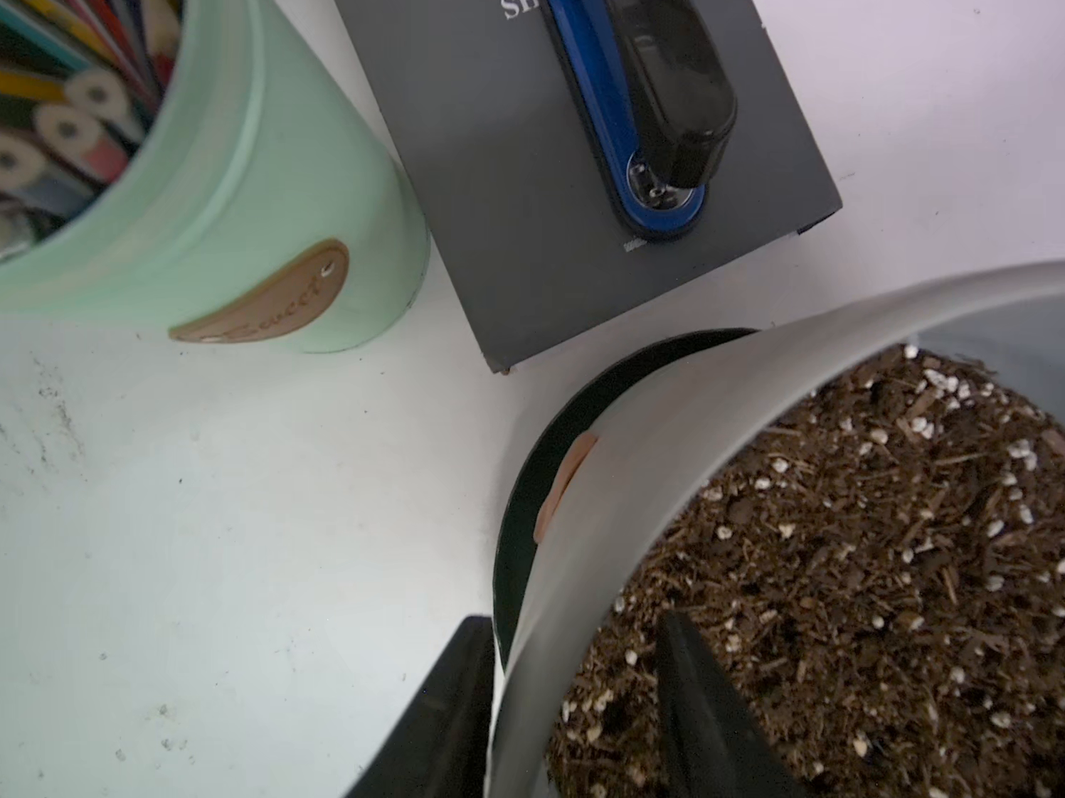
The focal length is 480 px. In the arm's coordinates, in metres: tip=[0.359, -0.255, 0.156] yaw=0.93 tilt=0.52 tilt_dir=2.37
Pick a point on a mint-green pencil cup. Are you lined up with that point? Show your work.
Mint-green pencil cup: at (252, 233)
Spot straight below the gripper: (557, 489)
Offset right in the picture ~ -0.080 m
Offset up in the picture ~ 0.082 m
Picture right, in the arm's axes = (cos(yaw), sin(yaw)) = (cos(0.93), sin(0.93)) = (0.598, 0.802)
Picture up, in the arm's axes = (-sin(yaw), cos(yaw)) = (-0.802, 0.598)
Move = offset right * picture right + offset up * picture up = -0.080 * (0.598, 0.802) + 0.082 * (-0.802, 0.598) = (-0.114, -0.015) m
New position = tip + move = (0.359, -0.255) + (-0.114, -0.015) = (0.245, -0.270) m
Distance to move = sqrt((-0.114)**2 + (-0.015)**2) = 0.115 m
Lined up (within 0.02 m)? 0.115 >= 0.02, so no
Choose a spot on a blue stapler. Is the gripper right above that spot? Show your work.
Blue stapler: at (642, 61)
Spot straight below the gripper: (557, 489)
Offset right in the picture ~ 0.024 m
Offset up in the picture ~ 0.145 m
Picture right, in the arm's axes = (cos(yaw), sin(yaw)) = (cos(0.93), sin(0.93)) = (0.598, 0.802)
Picture up, in the arm's axes = (-sin(yaw), cos(yaw)) = (-0.802, 0.598)
Move = offset right * picture right + offset up * picture up = 0.024 * (0.598, 0.802) + 0.145 * (-0.802, 0.598) = (-0.102, 0.106) m
New position = tip + move = (0.359, -0.255) + (-0.102, 0.106) = (0.257, -0.149) m
Distance to move = sqrt((-0.102)**2 + 0.106**2) = 0.147 m
Lined up (within 0.02 m)? 0.147 >= 0.02, so no
